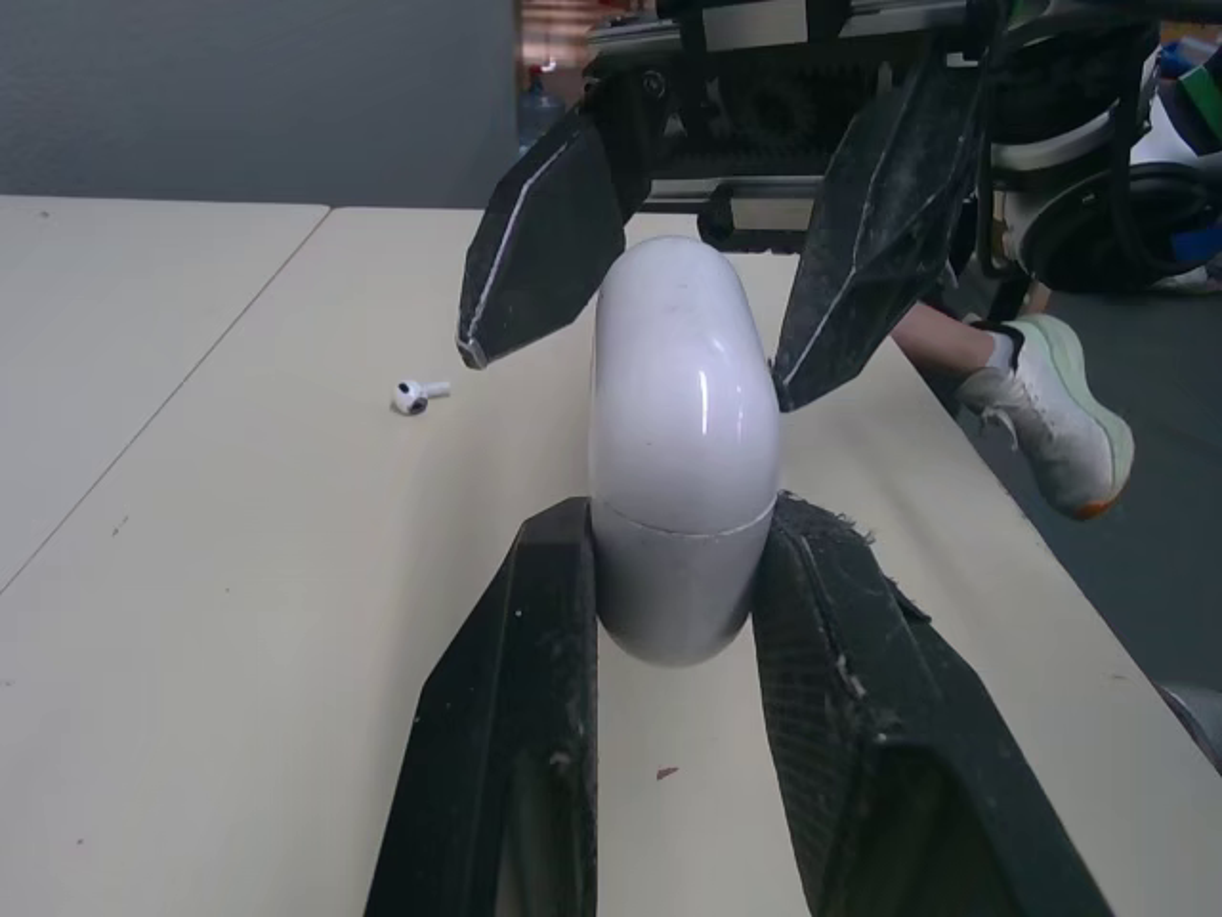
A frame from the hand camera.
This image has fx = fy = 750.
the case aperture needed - 2.0 cm
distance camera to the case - 7.5 cm
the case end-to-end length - 5.2 cm
